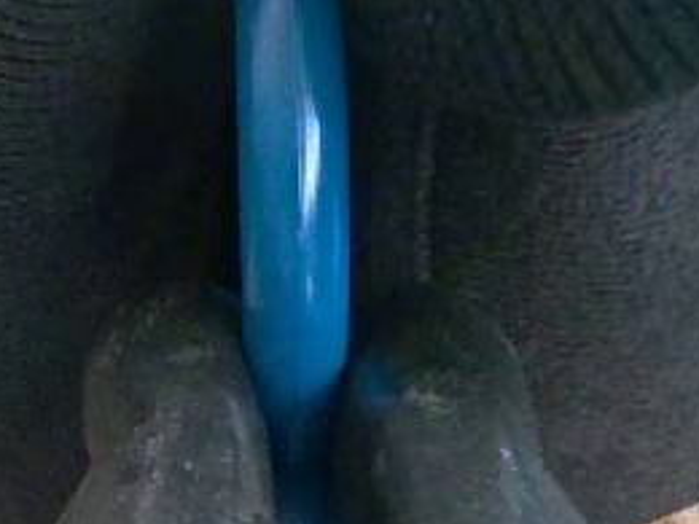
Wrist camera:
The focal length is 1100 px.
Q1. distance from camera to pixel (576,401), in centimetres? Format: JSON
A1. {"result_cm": 12.3}

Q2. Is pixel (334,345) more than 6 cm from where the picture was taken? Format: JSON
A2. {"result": true}

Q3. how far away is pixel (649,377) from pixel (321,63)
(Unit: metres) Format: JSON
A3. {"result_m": 0.065}

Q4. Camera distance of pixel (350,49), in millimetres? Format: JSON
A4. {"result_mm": 86}

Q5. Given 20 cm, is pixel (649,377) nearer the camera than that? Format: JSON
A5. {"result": true}

